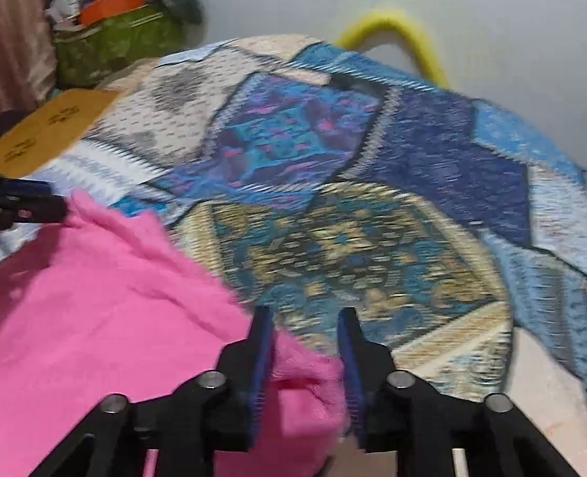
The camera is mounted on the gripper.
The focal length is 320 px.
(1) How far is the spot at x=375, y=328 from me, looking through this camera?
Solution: About 167 mm
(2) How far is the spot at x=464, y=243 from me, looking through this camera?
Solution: About 211 mm
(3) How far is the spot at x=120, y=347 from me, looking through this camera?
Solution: About 138 mm
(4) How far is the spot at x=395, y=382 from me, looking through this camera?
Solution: About 70 mm
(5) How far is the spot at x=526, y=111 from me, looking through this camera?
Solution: About 923 mm
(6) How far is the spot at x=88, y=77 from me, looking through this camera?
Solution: About 1157 mm
